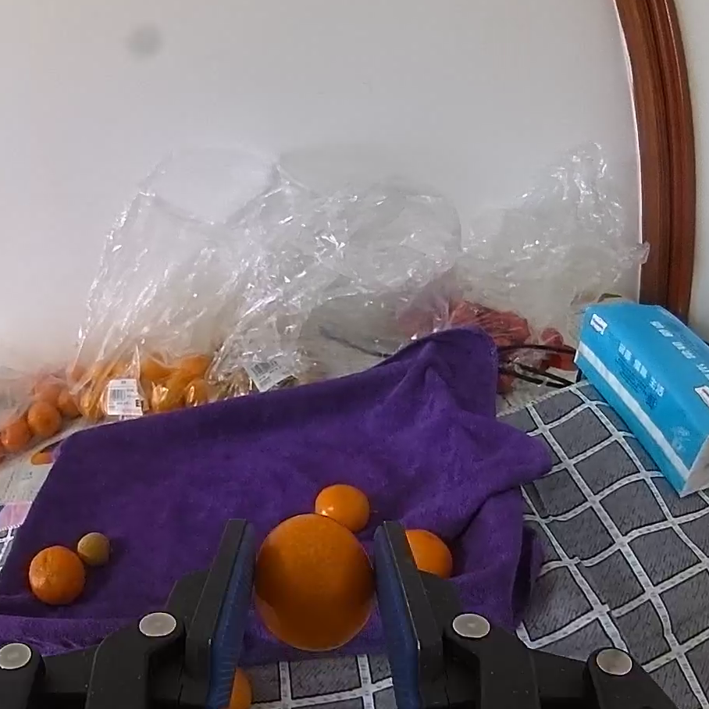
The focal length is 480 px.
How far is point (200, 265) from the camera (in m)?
0.447
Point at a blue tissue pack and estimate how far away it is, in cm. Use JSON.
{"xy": [697, 418], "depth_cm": 21.9}
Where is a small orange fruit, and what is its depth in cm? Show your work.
Position in the image: (342, 502)
Opposite edges: (320, 491), (369, 517)
Size in pixels = sqrt((369 - 320)**2 + (517 - 491)**2) = 55 px
Physical size ~ 3.4 cm
Distance from the camera = focal length * physical size / size in pixels = 480 * 3.4 / 55 = 29.7 cm
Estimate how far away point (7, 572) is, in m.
0.275
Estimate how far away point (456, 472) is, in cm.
28.4
